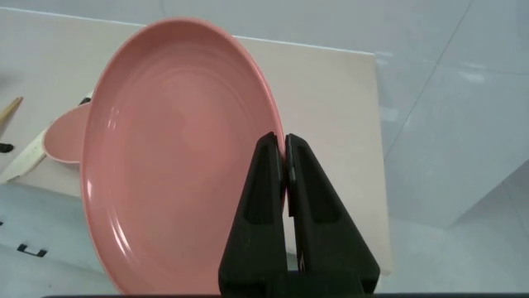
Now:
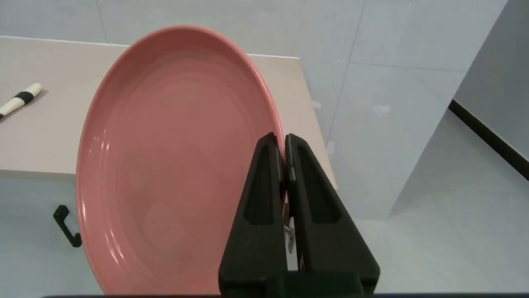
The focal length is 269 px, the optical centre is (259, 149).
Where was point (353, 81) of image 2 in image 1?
[438, 85]
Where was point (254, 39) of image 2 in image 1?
[323, 31]
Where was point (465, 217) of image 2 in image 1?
out of view
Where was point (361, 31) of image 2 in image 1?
[462, 28]
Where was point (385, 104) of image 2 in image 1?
[475, 114]
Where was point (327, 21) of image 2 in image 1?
[418, 13]
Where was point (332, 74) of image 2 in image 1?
[412, 76]
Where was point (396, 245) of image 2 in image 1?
[454, 264]
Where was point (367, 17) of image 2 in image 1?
[475, 10]
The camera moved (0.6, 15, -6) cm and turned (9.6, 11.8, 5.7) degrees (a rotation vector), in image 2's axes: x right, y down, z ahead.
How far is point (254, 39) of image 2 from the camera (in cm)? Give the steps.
Match in image 1: (323, 31)
Lens distortion: small
Corrected for the turn = (323, 31) rotated by (-9.6, -11.8, -5.7) degrees = (256, 81)
Disparity in y = 81 − 39 = 42 px
Pixels from centre = 81 − 149 = -68 px
Depth = (focal length × move down − pixels from centre × move ahead) / disparity = (269 × 15 − (-68) × (-6)) / 42 = (4035 − 408) / 42 = 3627 / 42 = 86.4 cm
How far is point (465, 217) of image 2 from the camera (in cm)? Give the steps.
Match in image 1: out of view, so can't triangulate
Depth by eye ≈ 128.3 cm
